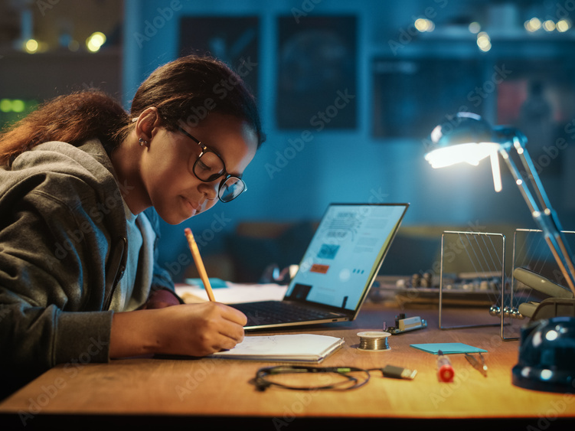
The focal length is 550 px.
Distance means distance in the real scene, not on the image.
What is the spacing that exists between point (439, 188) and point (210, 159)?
2837mm

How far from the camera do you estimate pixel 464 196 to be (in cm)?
365

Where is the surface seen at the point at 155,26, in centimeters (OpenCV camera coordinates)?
(-87, -124, 356)

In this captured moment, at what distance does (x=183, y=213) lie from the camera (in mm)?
1134

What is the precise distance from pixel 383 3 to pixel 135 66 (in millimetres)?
1652

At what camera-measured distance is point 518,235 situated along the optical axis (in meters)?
2.91

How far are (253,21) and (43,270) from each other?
3052 mm

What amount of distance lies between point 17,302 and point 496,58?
350 centimetres

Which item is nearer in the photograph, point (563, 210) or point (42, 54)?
point (42, 54)

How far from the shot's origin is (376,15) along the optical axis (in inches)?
142

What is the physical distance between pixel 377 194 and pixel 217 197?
2.62m

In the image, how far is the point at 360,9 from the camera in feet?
11.8

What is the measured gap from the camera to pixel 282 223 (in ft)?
11.0

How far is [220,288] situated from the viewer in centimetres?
161

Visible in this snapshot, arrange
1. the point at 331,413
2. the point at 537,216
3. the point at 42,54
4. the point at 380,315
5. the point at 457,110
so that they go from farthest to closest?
1. the point at 457,110
2. the point at 42,54
3. the point at 380,315
4. the point at 537,216
5. the point at 331,413

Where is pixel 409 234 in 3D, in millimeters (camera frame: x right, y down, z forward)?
(684, 108, 3149)

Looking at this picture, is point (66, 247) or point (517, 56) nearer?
point (66, 247)

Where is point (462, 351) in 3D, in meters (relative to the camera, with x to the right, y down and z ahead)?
(0.28, 0.22, 0.91)

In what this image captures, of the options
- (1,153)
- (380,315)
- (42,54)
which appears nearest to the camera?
(1,153)

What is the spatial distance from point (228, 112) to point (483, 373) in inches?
25.9

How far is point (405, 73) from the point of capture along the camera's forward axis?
357 centimetres

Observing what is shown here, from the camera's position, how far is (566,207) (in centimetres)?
353

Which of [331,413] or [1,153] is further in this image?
[1,153]
